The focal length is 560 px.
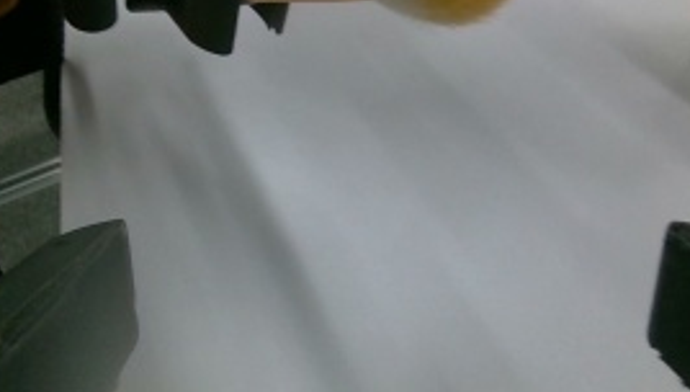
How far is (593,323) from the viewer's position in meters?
0.191

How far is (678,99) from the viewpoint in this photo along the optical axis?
253 millimetres

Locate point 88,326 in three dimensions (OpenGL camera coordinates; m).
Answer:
(-0.033, -0.017, -0.072)

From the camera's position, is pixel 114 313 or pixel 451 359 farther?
pixel 451 359

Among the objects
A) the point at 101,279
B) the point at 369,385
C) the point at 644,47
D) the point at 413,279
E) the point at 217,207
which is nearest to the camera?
the point at 101,279

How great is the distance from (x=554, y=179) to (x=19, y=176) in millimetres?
1319

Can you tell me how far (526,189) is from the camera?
0.233 metres

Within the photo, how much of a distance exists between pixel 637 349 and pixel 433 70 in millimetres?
167

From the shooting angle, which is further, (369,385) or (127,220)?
(127,220)

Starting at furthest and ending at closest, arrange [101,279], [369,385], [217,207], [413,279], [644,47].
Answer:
[644,47] → [217,207] → [413,279] → [369,385] → [101,279]

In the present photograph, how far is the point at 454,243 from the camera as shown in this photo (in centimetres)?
22.1

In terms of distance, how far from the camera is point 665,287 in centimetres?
8.6

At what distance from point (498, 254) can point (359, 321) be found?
0.195ft

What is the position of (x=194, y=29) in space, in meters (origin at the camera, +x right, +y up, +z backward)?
(-0.042, 0.046, -0.157)

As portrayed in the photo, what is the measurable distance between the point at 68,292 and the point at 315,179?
0.190 metres

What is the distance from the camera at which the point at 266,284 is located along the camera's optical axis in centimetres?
22.2

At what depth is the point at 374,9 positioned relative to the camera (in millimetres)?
340

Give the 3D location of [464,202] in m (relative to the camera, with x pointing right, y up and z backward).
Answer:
(0.050, -0.003, -0.233)

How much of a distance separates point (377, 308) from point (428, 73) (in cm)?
13.9

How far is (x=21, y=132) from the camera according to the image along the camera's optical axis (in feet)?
4.479

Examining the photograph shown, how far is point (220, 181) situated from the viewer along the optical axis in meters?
0.263

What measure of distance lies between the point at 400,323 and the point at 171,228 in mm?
113

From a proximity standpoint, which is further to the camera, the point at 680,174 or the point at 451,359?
the point at 680,174
